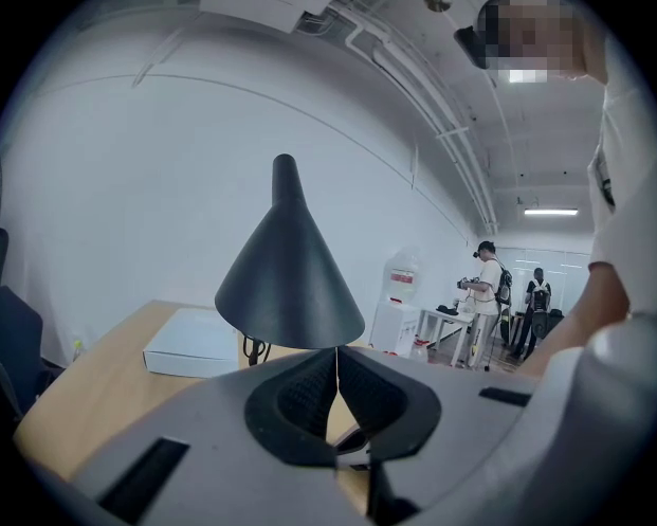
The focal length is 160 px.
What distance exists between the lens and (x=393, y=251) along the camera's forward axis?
144.9cm

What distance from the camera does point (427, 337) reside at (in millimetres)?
2064

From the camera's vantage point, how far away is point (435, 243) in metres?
1.921

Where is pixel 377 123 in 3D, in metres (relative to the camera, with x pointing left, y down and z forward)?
(-0.482, -1.407, 1.261)

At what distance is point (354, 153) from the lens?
45.31 inches

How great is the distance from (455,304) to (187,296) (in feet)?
8.774

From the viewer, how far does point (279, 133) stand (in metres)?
0.852

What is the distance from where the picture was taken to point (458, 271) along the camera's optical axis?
255.4 cm

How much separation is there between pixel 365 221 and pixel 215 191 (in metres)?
1.058

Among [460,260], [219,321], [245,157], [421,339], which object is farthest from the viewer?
[460,260]

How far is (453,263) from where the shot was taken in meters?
2.359

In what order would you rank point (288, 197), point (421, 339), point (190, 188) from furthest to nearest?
point (421, 339) > point (190, 188) > point (288, 197)

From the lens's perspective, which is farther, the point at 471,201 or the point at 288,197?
the point at 471,201

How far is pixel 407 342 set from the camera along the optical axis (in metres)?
1.269

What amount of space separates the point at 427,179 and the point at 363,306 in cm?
184.9

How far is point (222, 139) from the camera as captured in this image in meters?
0.690

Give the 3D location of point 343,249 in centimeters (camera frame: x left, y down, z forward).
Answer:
(-10.9, -10.1, 116.3)

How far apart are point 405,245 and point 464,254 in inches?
93.68

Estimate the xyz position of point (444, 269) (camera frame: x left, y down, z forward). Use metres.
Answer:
(-1.814, 0.099, 2.158)

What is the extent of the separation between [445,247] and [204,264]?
112.39 inches

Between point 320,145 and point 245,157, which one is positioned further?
point 320,145

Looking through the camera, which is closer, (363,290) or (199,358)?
(199,358)

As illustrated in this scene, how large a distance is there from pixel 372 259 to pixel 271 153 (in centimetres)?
108.6
